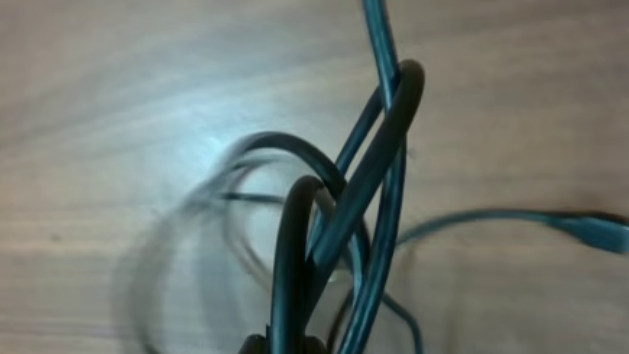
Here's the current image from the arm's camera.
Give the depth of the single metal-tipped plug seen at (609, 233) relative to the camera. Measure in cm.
28.0cm

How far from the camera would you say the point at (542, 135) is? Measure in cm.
29.8cm

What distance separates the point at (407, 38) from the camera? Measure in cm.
33.9cm

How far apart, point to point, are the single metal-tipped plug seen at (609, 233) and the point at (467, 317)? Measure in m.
0.097m

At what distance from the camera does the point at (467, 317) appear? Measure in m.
0.310m

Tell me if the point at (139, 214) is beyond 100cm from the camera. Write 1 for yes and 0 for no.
0

